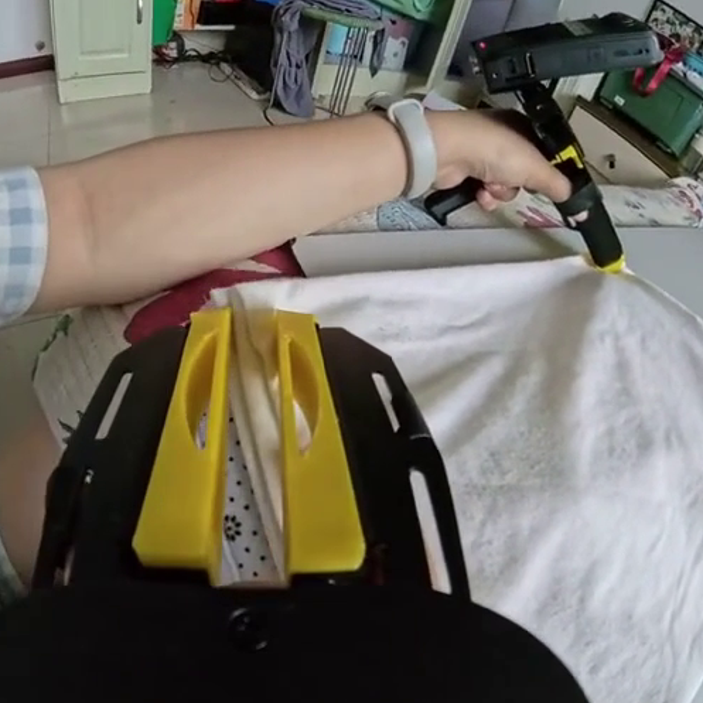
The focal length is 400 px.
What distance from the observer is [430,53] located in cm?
215.2

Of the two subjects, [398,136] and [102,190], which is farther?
[398,136]

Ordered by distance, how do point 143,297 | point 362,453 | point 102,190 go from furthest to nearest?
point 143,297 → point 102,190 → point 362,453

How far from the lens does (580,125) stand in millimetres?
1687

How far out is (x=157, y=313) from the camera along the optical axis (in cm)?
21.0

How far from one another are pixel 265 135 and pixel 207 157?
38 mm

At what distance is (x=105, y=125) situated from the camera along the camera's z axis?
135.0 cm

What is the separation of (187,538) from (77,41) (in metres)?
2.165

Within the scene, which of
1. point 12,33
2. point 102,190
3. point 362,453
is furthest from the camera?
point 12,33

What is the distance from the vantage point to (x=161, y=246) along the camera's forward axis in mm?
192

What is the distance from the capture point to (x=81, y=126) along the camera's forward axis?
1298mm

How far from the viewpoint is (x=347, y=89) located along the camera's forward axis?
6.465 feet

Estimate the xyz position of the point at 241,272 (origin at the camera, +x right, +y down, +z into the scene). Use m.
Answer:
(-0.064, -0.047, 0.227)

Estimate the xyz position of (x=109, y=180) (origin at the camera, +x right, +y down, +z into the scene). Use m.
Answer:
(-0.126, -0.092, 0.174)

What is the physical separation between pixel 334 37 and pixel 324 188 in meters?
2.218

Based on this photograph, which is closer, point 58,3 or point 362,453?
point 362,453

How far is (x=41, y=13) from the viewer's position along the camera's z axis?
1.257 metres

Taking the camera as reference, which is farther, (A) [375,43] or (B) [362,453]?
(A) [375,43]

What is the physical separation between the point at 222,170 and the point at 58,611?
20.8cm

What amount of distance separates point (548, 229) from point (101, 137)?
5.631ft

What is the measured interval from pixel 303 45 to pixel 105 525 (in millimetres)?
2160

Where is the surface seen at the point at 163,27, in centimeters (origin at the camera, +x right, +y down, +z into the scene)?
(-88.5, -170.0, 149.3)

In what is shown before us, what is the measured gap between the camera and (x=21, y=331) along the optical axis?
78.1 cm
